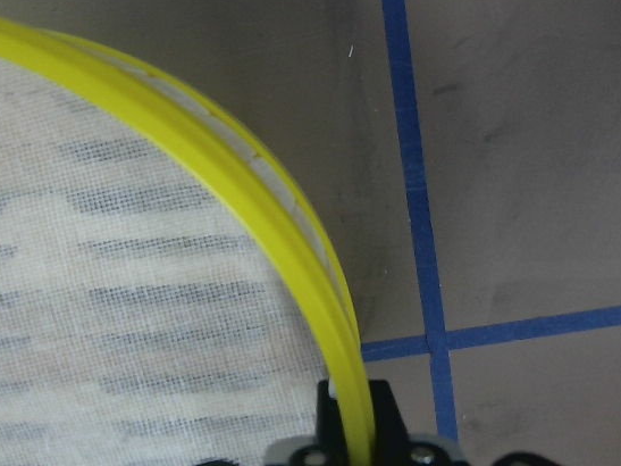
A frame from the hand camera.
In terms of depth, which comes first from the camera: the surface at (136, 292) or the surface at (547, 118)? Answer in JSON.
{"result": "surface at (136, 292)"}
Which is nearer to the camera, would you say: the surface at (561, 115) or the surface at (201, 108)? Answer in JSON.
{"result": "surface at (201, 108)"}
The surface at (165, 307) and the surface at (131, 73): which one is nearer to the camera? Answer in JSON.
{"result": "surface at (131, 73)"}
